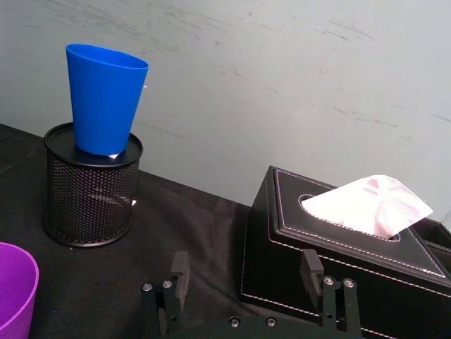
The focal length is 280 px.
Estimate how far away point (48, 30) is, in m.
0.60
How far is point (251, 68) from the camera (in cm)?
57.8
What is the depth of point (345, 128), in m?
0.60
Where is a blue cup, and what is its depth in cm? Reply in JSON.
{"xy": [107, 77], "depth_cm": 20.5}
